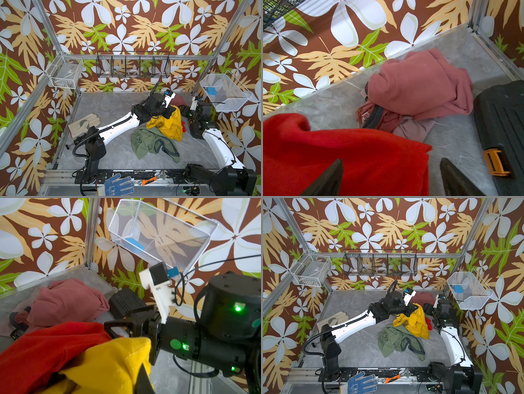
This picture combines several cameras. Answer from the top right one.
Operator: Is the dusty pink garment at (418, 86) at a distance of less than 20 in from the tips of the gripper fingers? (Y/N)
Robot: Y
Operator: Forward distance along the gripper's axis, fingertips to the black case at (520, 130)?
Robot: roughly 8 cm
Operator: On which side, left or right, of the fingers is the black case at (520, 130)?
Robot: right
